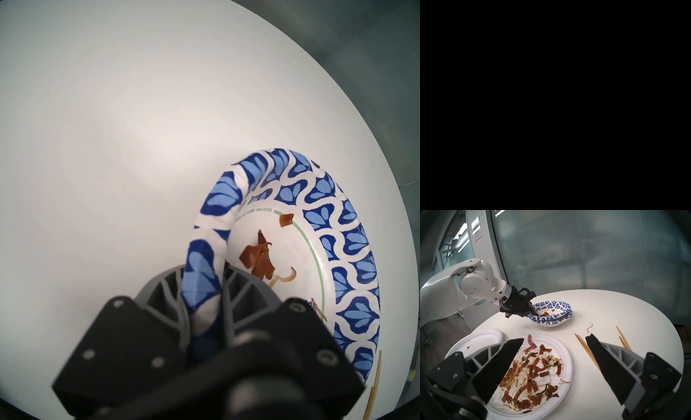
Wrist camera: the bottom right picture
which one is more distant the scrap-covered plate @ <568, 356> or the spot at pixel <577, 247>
The spot at pixel <577, 247>
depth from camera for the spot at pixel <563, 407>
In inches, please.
Approx. 6.6 in
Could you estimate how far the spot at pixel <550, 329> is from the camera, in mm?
Approx. 403 mm
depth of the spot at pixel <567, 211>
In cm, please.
Approx. 62.6 cm
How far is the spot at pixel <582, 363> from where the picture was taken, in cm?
Approx. 24.8 cm
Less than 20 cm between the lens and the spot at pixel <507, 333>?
No
